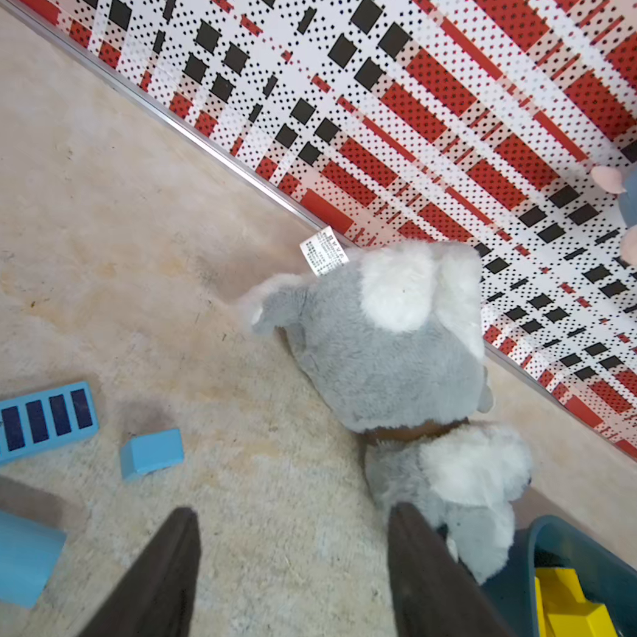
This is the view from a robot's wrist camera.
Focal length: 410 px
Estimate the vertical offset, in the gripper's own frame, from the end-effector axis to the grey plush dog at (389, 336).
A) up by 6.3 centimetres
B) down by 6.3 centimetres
B
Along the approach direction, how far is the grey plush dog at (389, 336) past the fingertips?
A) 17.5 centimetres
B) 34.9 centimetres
A
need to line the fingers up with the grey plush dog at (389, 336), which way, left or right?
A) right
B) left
A
